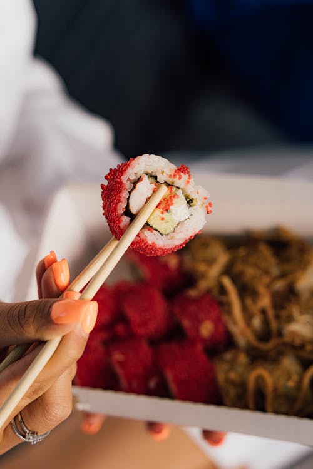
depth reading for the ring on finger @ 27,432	28.9 centimetres
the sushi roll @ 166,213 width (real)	4.5 centimetres
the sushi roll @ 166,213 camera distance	27.1 centimetres
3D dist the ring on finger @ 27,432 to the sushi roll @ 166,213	11.5 centimetres
